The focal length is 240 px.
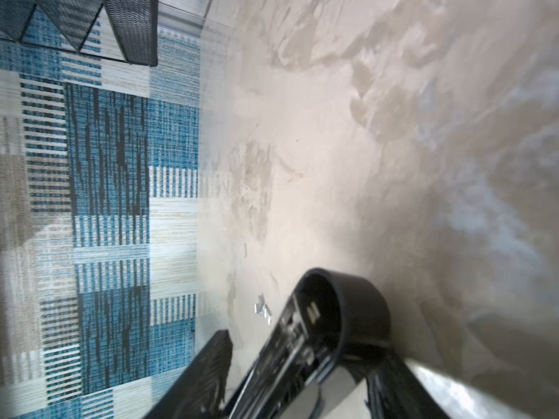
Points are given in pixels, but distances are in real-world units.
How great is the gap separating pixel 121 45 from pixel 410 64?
0.448 m

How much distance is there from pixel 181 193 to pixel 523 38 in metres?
0.652

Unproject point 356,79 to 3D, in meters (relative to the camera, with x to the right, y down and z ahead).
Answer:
(0.034, -0.053, 0.103)

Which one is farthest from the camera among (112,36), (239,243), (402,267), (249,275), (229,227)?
(112,36)

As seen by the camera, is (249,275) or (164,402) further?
(249,275)

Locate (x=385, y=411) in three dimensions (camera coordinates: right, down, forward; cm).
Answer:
(3.5, 6.1, 7.6)

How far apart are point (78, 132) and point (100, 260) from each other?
26.5cm

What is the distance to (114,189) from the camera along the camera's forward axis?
0.572 m

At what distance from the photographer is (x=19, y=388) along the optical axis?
1.893 ft

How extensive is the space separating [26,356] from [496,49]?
0.862 m

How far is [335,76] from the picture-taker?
0.378 ft

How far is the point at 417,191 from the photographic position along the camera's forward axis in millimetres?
77

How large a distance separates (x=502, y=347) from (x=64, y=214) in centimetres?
70.7

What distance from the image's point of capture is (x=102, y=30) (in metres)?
0.509

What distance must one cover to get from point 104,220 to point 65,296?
0.177 m

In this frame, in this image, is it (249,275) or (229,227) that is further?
(229,227)

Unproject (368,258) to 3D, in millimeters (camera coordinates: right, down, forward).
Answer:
(37, 19, 97)

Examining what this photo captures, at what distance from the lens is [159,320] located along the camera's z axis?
67.2 cm

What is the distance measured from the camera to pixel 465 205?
2.52 inches

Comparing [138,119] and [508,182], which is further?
[138,119]

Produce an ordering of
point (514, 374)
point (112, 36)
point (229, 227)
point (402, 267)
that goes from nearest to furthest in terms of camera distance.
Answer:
1. point (514, 374)
2. point (402, 267)
3. point (229, 227)
4. point (112, 36)

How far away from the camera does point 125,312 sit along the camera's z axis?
2.082 ft

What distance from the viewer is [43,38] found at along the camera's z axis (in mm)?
481
